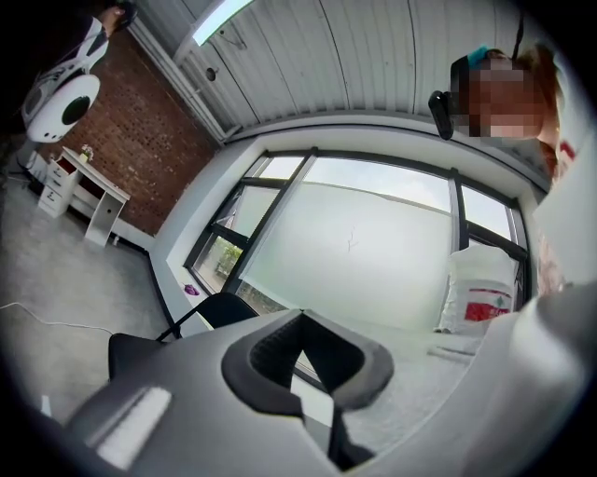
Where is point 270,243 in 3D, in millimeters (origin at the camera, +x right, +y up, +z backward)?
(-286, -49, -1352)

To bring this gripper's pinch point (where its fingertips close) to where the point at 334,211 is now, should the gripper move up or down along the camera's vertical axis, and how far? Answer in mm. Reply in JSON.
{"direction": "up", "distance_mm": 308}

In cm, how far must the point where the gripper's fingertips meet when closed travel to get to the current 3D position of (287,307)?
104.4

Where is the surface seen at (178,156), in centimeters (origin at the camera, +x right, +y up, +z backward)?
(-207.9, 141.1, -178.1)

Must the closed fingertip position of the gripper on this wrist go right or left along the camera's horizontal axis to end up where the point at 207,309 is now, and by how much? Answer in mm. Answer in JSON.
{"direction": "left", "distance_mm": 450}

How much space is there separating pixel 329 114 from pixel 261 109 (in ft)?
3.672

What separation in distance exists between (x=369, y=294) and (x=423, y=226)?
70.8 centimetres

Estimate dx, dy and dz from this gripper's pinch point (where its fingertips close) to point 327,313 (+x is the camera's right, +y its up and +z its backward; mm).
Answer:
(193, -479, -811)

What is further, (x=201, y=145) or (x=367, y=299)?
(x=201, y=145)

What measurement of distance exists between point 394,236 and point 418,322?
65.2 centimetres

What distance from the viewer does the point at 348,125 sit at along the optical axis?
1.263 meters

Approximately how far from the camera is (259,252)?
1352mm

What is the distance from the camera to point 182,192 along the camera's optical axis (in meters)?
2.068

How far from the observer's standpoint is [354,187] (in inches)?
51.29

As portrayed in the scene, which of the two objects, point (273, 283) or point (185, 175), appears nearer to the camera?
point (273, 283)

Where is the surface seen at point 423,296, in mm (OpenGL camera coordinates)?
(848, -398, -737)

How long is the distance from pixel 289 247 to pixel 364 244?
632 millimetres

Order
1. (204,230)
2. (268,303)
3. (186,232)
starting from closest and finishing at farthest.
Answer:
(268,303) → (186,232) → (204,230)

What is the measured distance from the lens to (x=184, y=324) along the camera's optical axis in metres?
0.838

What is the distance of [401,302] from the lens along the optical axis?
0.782 metres

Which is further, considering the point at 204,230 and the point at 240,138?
the point at 240,138

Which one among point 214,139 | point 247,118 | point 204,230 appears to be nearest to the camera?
point 204,230

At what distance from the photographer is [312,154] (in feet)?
5.341

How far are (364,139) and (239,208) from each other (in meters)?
1.778

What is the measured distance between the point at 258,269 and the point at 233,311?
71.6 cm

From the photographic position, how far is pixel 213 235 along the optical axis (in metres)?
1.767

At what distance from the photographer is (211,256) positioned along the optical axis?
66.87 inches
